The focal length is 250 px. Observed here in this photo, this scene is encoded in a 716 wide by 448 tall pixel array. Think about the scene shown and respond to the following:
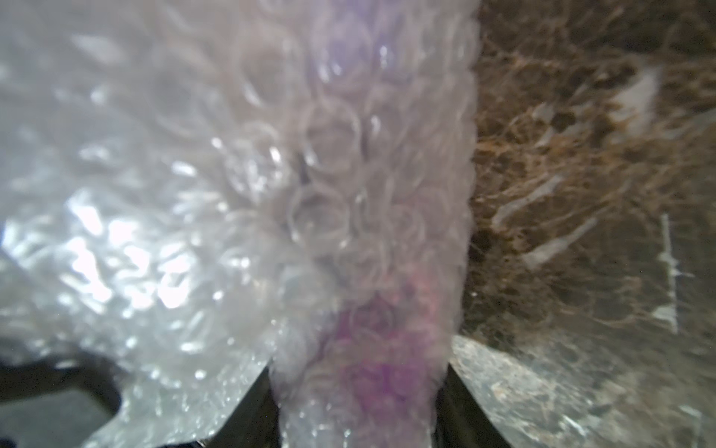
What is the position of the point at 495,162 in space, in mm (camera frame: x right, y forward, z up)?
(47, 84, 19)

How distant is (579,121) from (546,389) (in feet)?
0.295

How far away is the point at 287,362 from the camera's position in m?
0.066

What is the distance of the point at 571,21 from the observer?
0.068m

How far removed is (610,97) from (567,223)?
3.4 centimetres

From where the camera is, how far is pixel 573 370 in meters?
0.090

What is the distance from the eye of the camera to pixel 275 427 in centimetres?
7.6

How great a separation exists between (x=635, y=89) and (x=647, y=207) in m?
0.030

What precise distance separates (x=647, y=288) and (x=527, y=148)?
0.172 ft

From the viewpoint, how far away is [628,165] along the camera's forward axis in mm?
70

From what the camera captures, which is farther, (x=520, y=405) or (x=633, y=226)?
(x=520, y=405)

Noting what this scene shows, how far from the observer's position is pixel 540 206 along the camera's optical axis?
82 millimetres

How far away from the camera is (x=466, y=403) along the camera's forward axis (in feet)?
0.224

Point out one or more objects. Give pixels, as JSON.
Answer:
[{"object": "purple wine bottle", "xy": [372, 372]}]

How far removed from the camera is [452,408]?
2.68 inches

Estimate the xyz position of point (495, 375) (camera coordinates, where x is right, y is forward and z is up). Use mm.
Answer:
(57, 103, -58)

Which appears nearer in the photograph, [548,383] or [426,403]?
[426,403]
